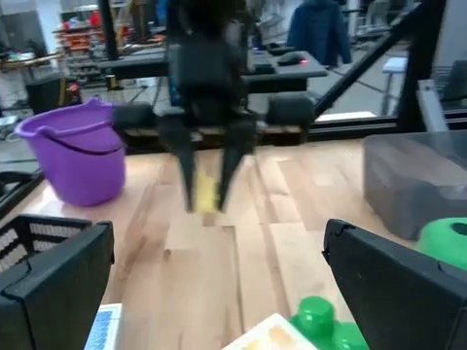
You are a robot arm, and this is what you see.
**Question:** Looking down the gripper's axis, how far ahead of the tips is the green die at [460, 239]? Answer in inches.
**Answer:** The green die at [460, 239]: 4.2 in.

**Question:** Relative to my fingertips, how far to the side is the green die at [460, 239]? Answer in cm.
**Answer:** It's 18.8 cm to the right.

